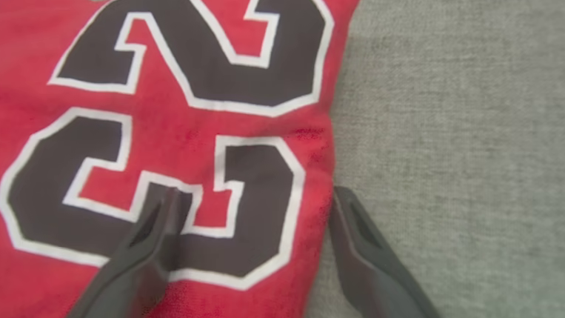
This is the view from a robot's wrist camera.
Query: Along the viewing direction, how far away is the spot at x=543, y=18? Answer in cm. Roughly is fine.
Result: 12 cm.
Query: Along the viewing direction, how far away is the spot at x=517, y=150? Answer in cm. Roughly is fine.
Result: 10 cm.
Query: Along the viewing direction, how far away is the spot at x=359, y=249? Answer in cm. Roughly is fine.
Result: 8 cm.
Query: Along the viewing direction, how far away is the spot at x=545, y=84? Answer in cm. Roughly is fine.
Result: 11 cm.
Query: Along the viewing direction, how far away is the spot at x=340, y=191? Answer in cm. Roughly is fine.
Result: 10 cm.
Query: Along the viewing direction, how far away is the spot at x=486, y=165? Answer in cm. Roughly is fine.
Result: 10 cm.
